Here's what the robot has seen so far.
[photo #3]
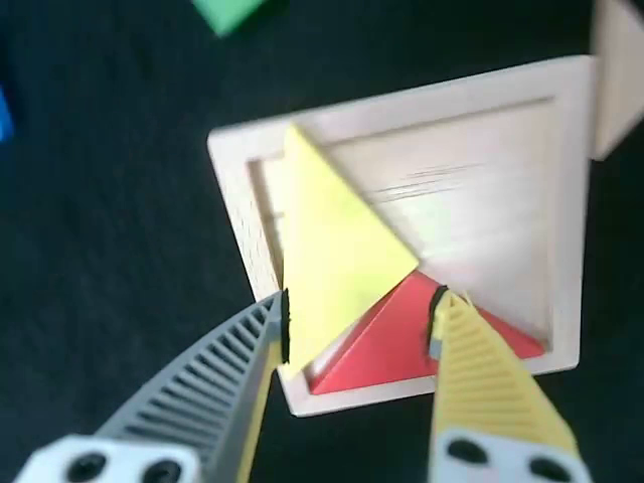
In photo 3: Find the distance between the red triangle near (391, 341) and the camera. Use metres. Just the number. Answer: 0.175
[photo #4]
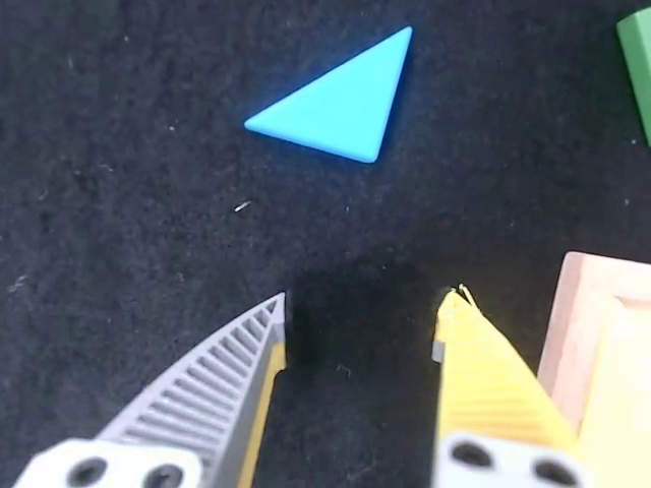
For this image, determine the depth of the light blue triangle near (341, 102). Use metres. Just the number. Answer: 0.117
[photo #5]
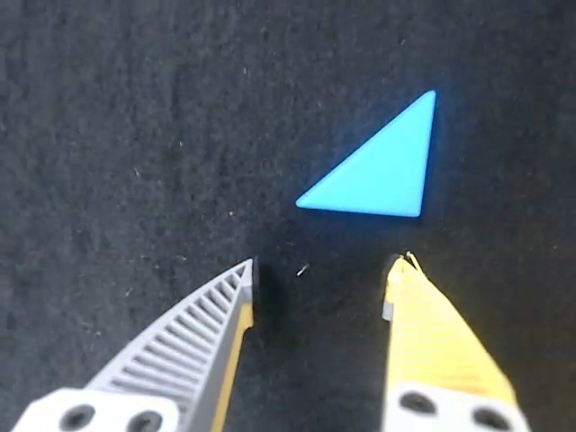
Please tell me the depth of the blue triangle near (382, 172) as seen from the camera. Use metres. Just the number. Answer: 0.132
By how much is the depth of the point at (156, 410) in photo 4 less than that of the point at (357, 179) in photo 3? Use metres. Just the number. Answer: 0.064
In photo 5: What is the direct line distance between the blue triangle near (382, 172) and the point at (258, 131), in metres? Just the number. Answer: 0.042
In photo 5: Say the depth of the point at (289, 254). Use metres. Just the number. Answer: 0.137
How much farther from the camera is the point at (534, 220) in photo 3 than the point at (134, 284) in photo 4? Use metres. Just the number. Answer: 0.035
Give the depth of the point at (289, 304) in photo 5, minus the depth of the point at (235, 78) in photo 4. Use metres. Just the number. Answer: 0.020
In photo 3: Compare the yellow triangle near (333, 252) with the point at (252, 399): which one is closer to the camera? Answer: point at (252, 399)
